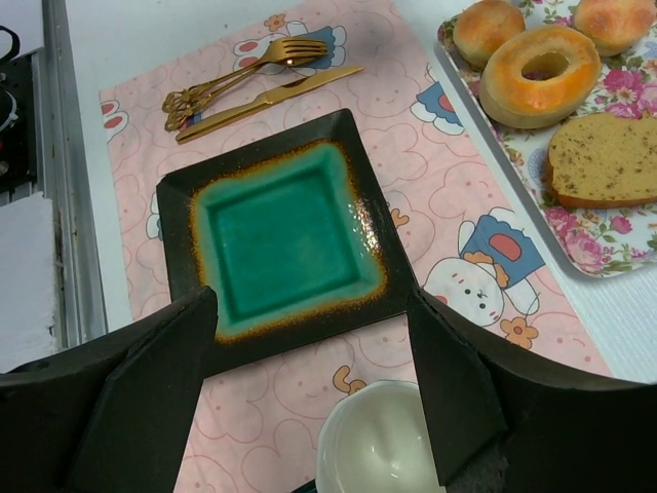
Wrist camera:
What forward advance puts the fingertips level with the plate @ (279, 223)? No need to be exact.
About 18 cm
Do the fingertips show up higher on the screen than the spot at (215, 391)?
Yes
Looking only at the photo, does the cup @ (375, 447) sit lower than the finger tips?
Yes
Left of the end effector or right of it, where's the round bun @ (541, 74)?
Right
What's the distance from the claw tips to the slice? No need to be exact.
About 30 cm
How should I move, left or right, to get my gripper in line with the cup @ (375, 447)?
Right
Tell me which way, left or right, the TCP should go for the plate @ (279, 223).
Left
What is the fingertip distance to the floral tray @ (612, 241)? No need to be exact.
About 29 cm
